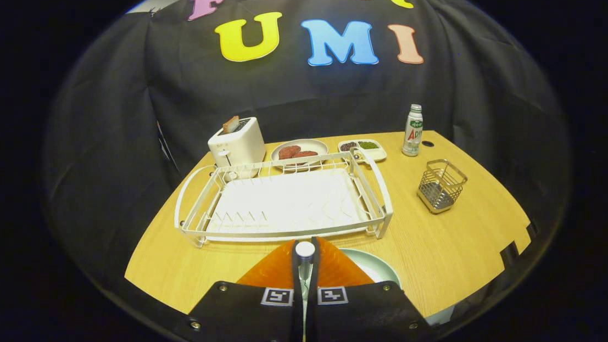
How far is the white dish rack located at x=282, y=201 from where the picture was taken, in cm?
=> 43.5 centimeters
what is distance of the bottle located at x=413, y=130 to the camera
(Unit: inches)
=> 19.0 inches
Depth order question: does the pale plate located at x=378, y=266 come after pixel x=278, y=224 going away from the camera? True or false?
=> false
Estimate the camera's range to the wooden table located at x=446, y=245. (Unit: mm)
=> 222 millimeters
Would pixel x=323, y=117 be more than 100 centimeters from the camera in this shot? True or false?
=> false
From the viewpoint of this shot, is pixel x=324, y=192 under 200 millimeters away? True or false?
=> false
